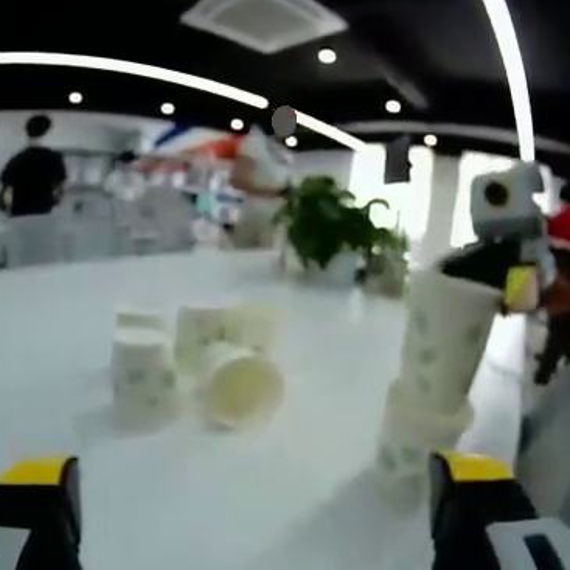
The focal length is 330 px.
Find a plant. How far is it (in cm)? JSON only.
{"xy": [322, 216], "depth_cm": 83.8}
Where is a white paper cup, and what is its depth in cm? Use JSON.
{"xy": [201, 325], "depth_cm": 37.2}
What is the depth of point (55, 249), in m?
1.02
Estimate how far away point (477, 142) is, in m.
3.66
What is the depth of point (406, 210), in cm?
487.2
